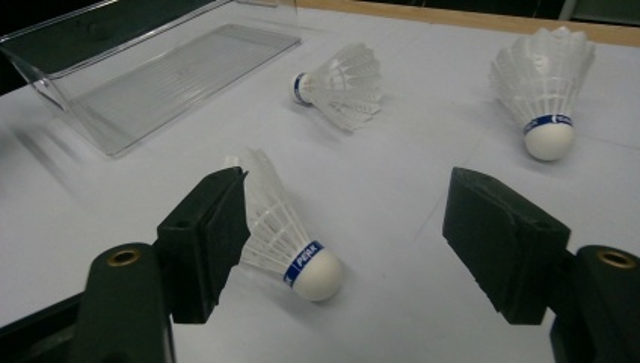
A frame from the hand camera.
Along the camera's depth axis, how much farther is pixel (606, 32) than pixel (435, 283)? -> Around 15.1cm
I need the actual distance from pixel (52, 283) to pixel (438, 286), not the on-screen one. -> Around 22.3cm
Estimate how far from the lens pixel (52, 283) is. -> Around 19.6cm
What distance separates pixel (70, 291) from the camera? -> Around 19.0cm
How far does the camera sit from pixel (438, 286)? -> Around 16.3cm
